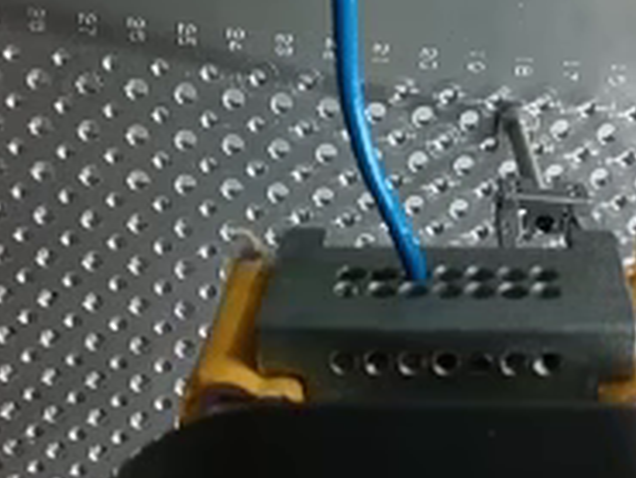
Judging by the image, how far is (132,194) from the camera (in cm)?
49.0

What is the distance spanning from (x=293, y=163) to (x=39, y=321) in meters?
0.15

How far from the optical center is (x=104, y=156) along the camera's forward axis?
1.594 ft

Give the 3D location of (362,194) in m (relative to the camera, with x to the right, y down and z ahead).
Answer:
(0.021, -0.021, 0.481)

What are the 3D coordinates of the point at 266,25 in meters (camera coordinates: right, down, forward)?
(-0.022, -0.092, 0.456)

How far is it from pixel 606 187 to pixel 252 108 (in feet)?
0.54

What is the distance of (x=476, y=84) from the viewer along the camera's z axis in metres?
0.45

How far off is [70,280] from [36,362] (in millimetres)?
49

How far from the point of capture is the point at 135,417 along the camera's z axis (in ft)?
1.76

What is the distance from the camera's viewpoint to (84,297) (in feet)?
1.68

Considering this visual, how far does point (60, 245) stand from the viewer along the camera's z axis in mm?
504

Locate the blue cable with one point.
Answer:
(345, 70)

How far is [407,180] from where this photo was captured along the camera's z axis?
47.4 cm

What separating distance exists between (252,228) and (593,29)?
18.0 centimetres

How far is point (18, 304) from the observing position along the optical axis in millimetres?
518

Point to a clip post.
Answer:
(527,204)

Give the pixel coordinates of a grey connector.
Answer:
(476, 280)
